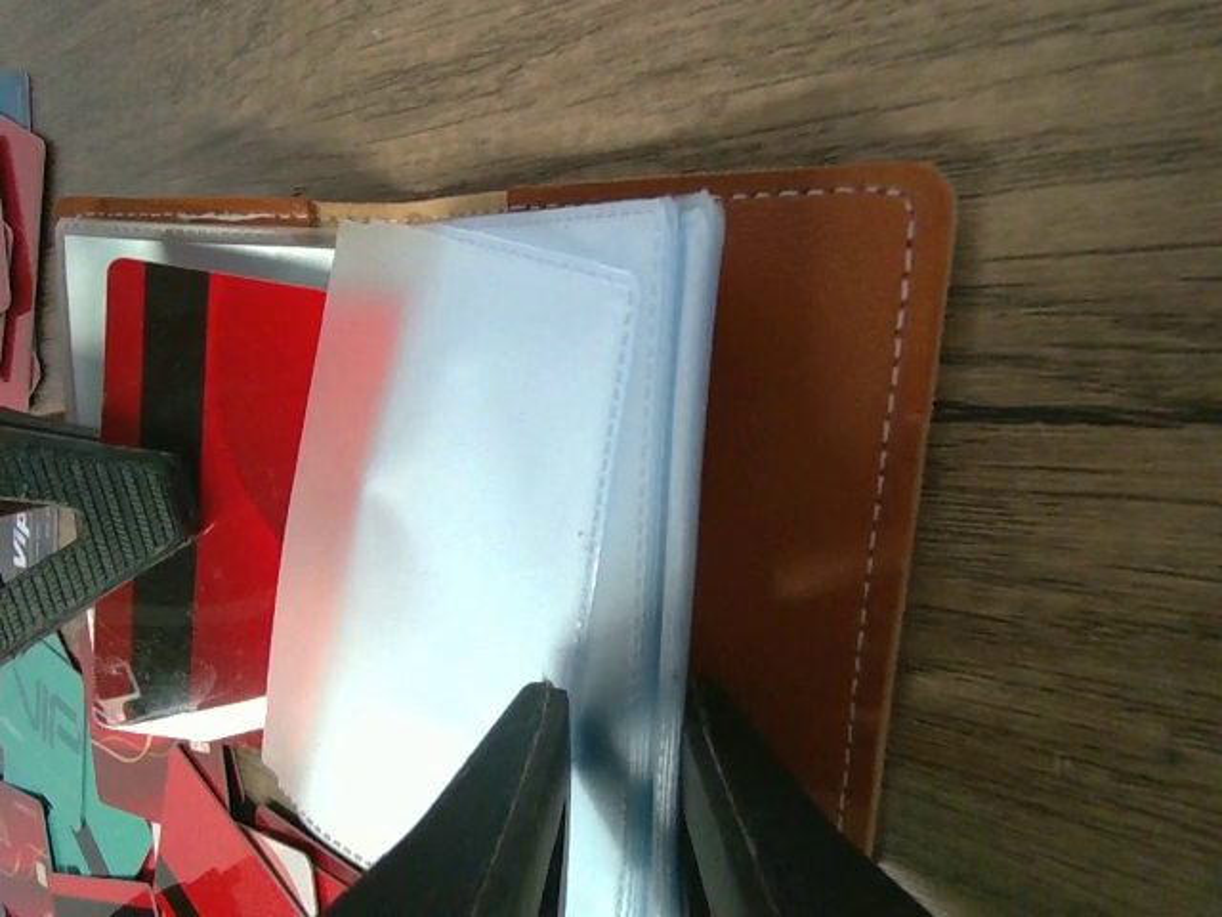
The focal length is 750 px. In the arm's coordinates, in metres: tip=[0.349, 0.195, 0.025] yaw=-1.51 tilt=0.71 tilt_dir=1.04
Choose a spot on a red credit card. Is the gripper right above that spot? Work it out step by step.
Red credit card: pixel (210, 352)
Spot straight below the gripper: (619, 727)
Error right in the picture ≈ -0.074 m
Error up in the picture ≈ 0.051 m
Picture right, in the arm's axes = (cos(yaw), sin(yaw)) = (cos(-1.51), sin(-1.51)) = (0.061, -0.998)
Picture up, in the arm's axes = (-sin(yaw), cos(yaw)) = (0.998, 0.061)
Move = error right × picture right + error up × picture up = -0.074 × (0.061, -0.998) + 0.051 × (0.998, 0.061) = (0.046, 0.077) m
Target = tip + move = (0.349, 0.195) + (0.046, 0.077) = (0.395, 0.272) m
Distance to move = √(0.046² + 0.077²) = 0.090 m
Lined up (within 0.02 m)? 0.090 ≥ 0.02, so no
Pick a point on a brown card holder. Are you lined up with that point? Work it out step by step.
Brown card holder: pixel (837, 253)
Spot straight below the gripper: (619, 727)
Error right in the picture ≈ 0.025 m
Error up in the picture ≈ 0.059 m
Picture right, in the arm's axes = (cos(yaw), sin(yaw)) = (cos(-1.51), sin(-1.51)) = (0.061, -0.998)
Picture up, in the arm's axes = (-sin(yaw), cos(yaw)) = (0.998, 0.061)
Move = error right × picture right + error up × picture up = 0.025 × (0.061, -0.998) + 0.059 × (0.998, 0.061) = (0.060, -0.021) m
Target = tip + move = (0.349, 0.195) + (0.060, -0.021) = (0.409, 0.174) m
Distance to move = √(0.060² + (-0.021)²) = 0.064 m
Lined up (within 0.02 m)? 0.064 ≥ 0.02, so no
